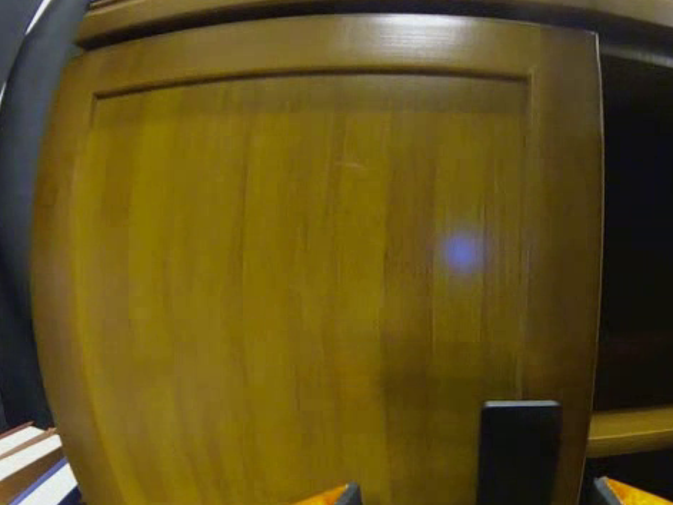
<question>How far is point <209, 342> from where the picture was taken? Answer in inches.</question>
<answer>That's 7.3 in.</answer>
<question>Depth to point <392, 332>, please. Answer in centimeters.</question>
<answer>I'd estimate 17.4 cm.</answer>
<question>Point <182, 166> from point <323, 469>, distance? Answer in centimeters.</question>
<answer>Close to 15.6 cm.</answer>
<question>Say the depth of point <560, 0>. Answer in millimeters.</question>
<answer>156 mm, roughly.</answer>
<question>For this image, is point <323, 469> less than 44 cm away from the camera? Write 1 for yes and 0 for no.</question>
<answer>1</answer>
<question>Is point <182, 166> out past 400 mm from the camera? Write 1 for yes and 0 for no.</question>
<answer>0</answer>
